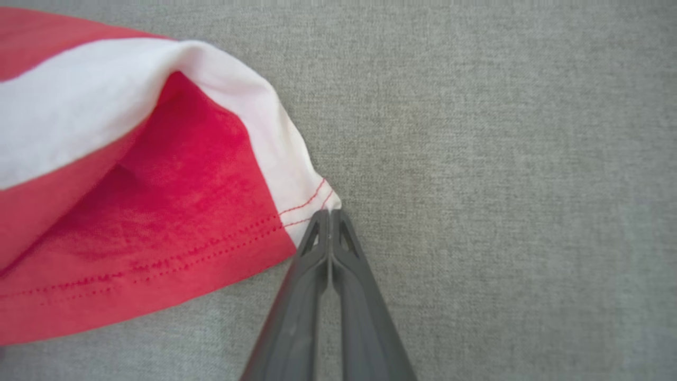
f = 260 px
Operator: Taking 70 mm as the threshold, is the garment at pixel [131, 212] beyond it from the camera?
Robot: Yes.
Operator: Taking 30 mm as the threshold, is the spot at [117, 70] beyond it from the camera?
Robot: Yes.
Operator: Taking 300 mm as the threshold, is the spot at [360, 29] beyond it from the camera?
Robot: No.
